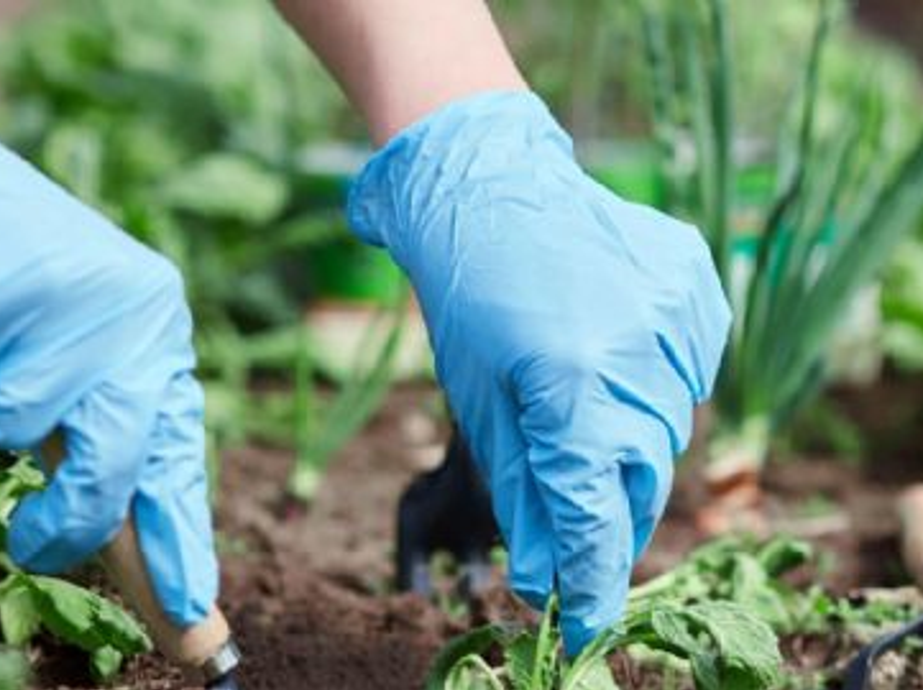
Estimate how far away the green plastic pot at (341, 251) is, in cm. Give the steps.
Edges: (318, 143), (363, 303)
True span: about 31.3 cm
Apparent span = sqrt((363 - 318)^2 + (303 - 143)^2) = 166 px
Focal length: about 1990 px
Distance from the camera = focal length * true span / apparent span = 1990 * 31.3 / 166 = 375.2 cm
